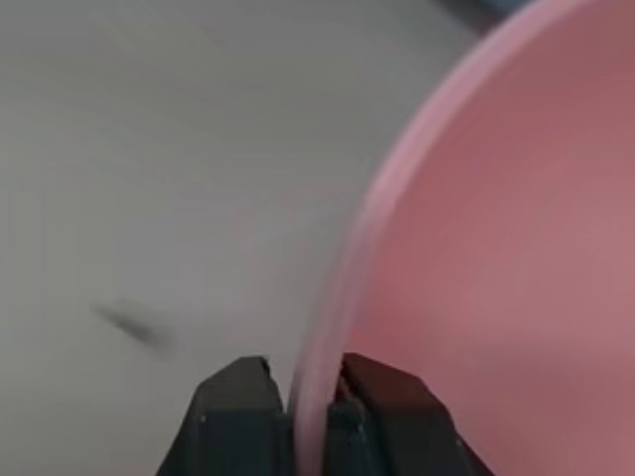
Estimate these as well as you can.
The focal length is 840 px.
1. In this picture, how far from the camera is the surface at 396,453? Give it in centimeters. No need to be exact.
Roughly 7 cm
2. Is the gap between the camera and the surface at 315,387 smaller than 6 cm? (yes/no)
No
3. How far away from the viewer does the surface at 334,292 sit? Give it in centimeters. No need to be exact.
Roughly 8 cm
